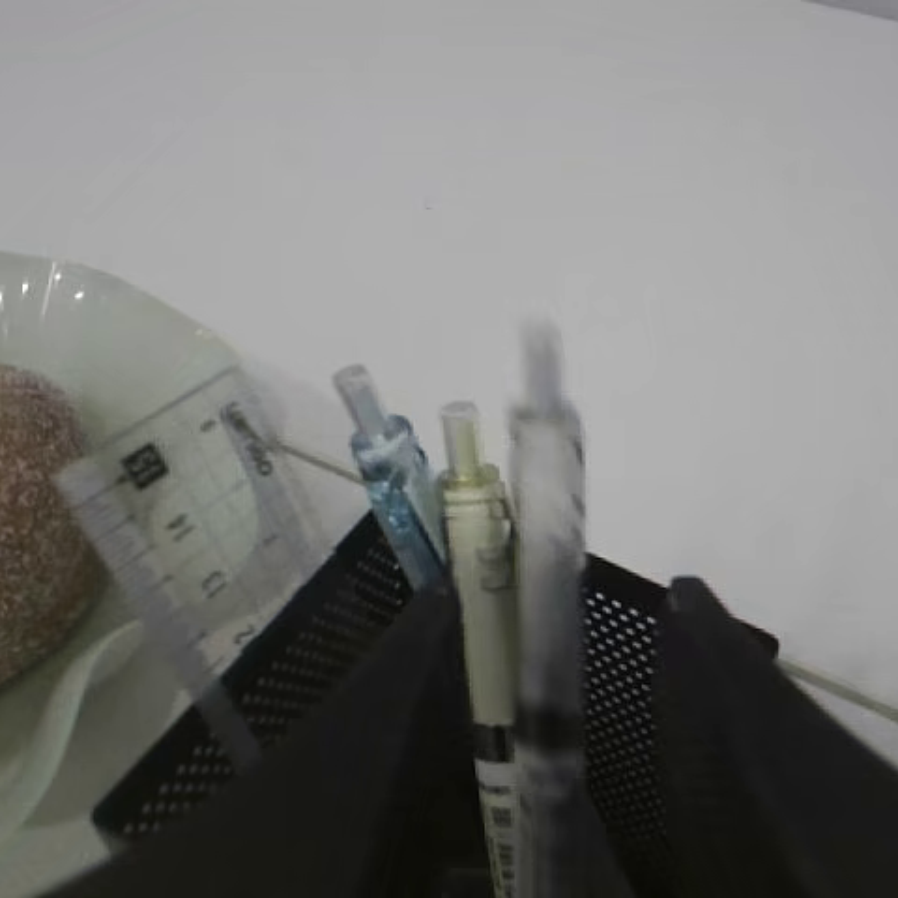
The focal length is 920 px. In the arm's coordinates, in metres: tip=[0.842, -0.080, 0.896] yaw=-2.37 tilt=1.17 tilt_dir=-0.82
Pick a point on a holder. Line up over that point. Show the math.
Holder: pixel (622, 646)
Where the gripper would land: (514, 896)
Error right in the image: about 0.014 m
Error up in the image: about 0.014 m
Image right, in the arm's axes = (cos(yaw), sin(yaw)) = (cos(-2.37), sin(-2.37)) = (-0.717, -0.697)
Image up, in the arm's axes = (-sin(yaw), cos(yaw)) = (0.697, -0.717)
Move = error right * image right + error up * image up = 0.014 * (-0.717, -0.697) + 0.014 * (0.697, -0.717) = (0.000, -0.020) m
Goal = tip + move = (0.842, -0.080) + (0.000, -0.020) = (0.842, -0.100) m
Length of the move = sqrt(0.000^2 + (-0.020)^2) = 0.02000 m
Already lined up (within 0.02 m)? 0.02000 >= 0.02, so no
